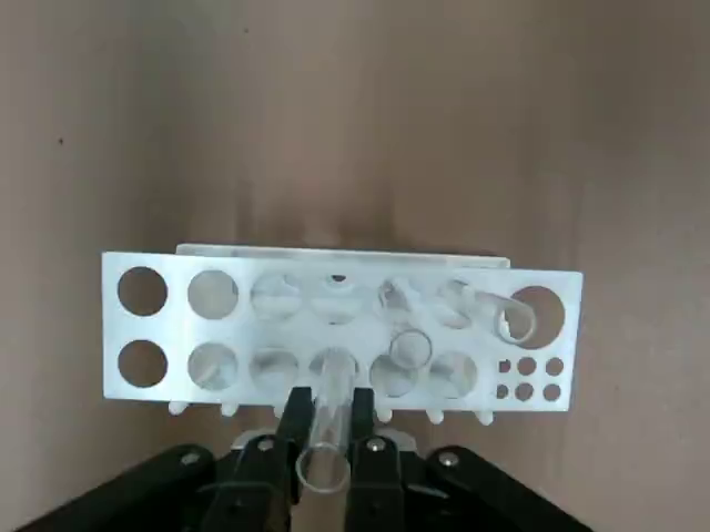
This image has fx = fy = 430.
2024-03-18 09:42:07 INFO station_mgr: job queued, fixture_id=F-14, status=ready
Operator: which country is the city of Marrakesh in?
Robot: Morocco
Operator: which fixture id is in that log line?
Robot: The fixture id is F-14.
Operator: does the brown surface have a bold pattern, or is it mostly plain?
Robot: It's mostly plain brown with a couple of tiny dark specks.
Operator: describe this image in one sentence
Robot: A black gripper holds a clear tube in front of a white rack with round holes and a few other clear tubes, on a brown surface.
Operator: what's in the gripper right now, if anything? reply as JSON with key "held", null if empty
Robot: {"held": "clear test tube"}
Operator: If you measured from the camera, would pixel (506, 389) or the test tube at (323, 437) be closer?
Robot: Pretty sure it's the test tube at (323, 437).
